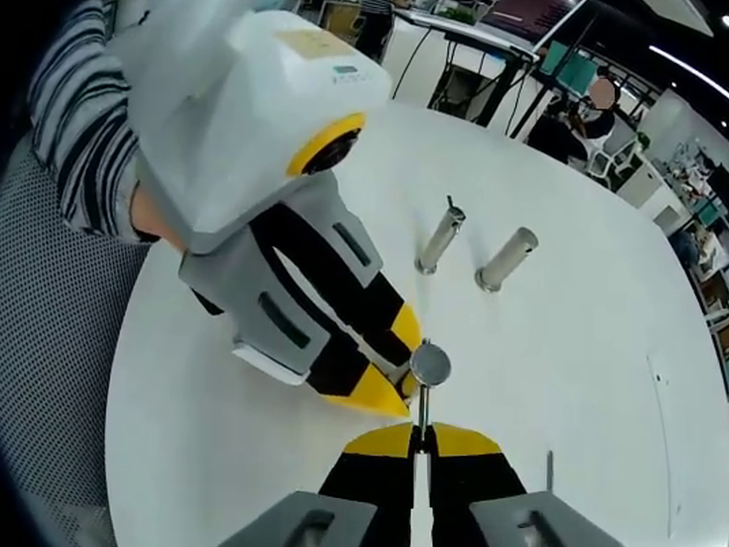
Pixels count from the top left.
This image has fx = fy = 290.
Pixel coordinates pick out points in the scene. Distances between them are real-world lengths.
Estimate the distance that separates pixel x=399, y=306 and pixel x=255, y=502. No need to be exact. 14 cm
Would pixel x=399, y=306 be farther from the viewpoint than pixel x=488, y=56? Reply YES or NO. NO
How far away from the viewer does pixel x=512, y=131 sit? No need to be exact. 166 cm
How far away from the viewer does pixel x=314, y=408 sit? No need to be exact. 16 cm
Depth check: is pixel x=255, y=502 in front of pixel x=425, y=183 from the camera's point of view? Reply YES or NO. YES
